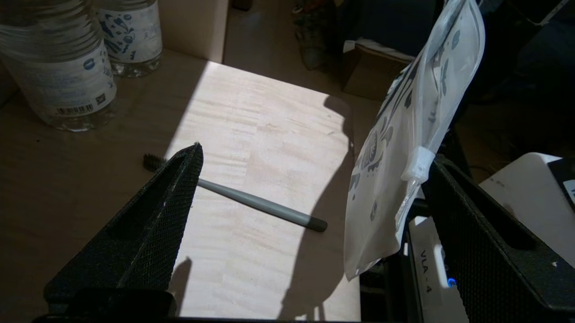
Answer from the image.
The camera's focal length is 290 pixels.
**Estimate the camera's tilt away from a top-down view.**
38°

